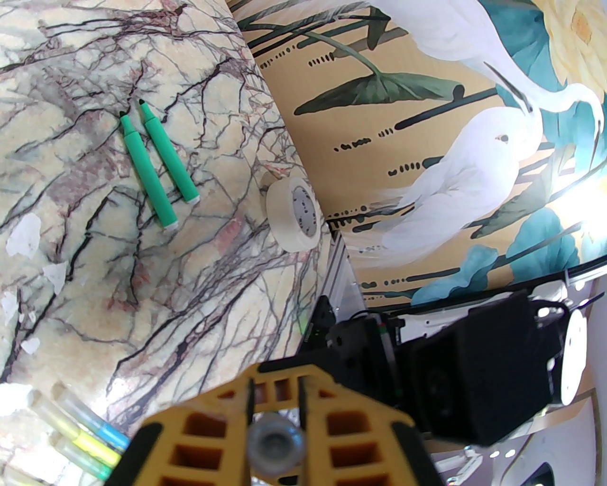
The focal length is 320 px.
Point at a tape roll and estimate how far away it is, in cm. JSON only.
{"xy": [291, 206], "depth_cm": 45.1}
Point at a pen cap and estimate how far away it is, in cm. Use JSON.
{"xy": [66, 398], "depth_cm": 16.0}
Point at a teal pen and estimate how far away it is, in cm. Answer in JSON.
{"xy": [144, 167], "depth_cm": 26.3}
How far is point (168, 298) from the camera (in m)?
0.274
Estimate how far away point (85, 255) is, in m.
0.209
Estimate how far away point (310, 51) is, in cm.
55.6
